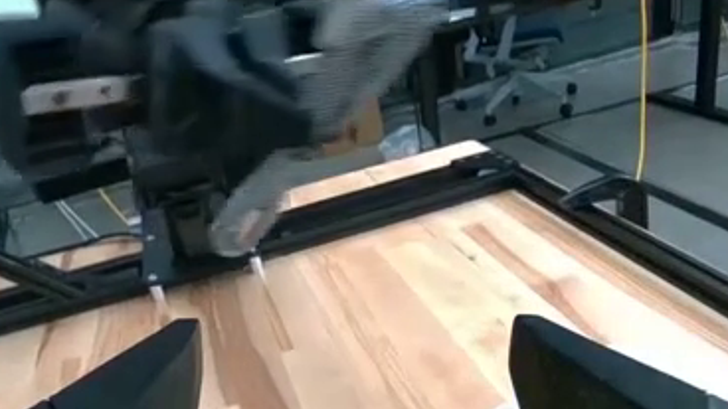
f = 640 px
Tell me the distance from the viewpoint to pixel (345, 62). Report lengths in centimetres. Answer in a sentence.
Pixel (345, 62) sits 26.6 cm from the camera.
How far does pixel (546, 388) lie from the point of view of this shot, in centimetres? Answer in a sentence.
From the viewpoint of this photo, pixel (546, 388) is 9.4 cm away.
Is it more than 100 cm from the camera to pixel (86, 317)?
no
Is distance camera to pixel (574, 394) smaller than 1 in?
no
